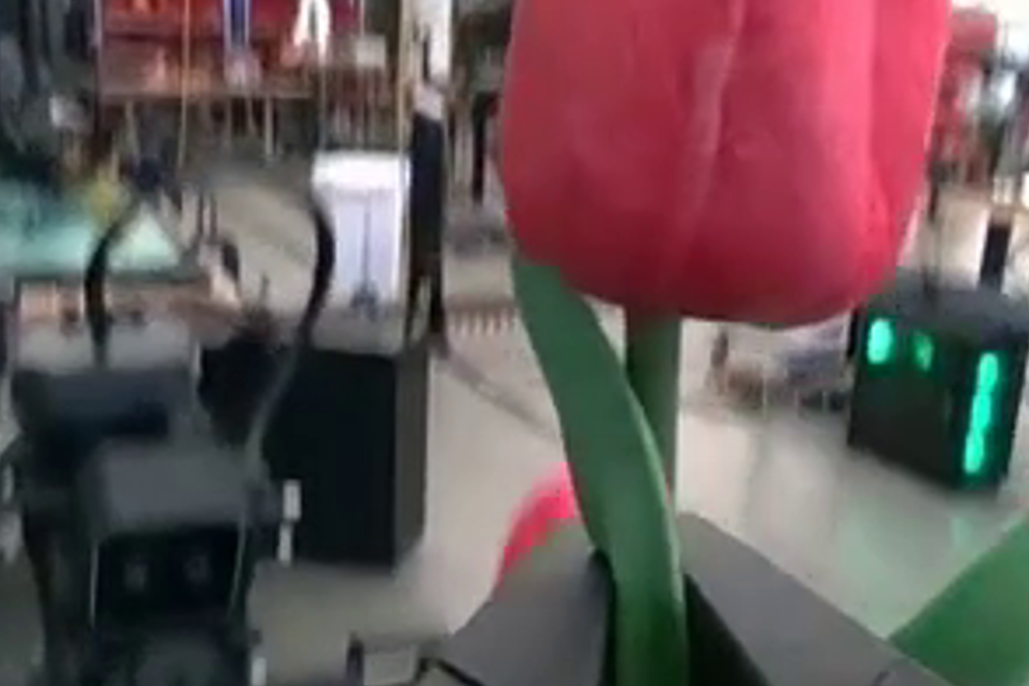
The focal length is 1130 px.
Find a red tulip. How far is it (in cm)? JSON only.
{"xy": [733, 1], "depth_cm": 8.2}
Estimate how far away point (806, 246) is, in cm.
8.6
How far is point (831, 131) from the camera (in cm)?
8.5
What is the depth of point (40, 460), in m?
0.364
